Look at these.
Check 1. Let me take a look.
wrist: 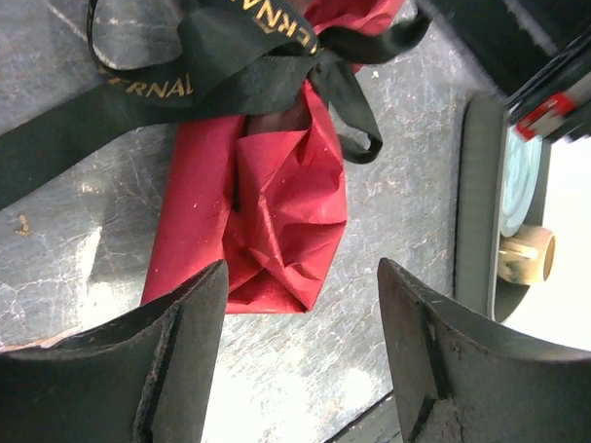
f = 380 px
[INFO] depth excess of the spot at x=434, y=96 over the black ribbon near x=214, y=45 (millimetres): 285
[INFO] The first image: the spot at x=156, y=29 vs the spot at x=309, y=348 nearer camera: spot at x=156, y=29
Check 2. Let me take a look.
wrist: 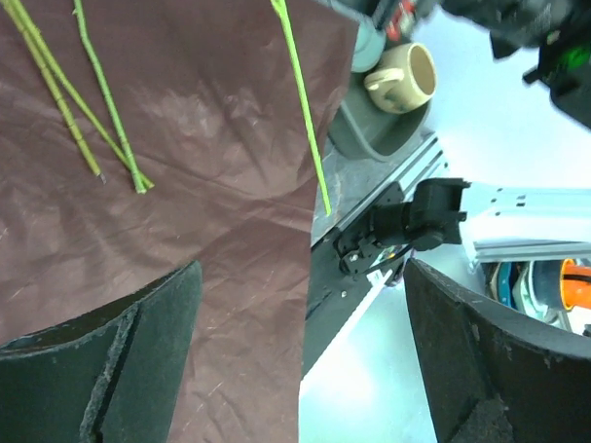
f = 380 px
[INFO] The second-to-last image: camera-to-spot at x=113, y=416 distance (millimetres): 64
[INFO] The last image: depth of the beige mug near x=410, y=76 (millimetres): 552
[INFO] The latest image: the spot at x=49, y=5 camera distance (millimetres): 323
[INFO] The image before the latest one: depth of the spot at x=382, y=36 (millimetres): 201
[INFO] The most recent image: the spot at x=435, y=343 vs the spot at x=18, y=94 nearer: spot at x=435, y=343
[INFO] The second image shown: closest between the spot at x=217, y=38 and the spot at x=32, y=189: spot at x=32, y=189
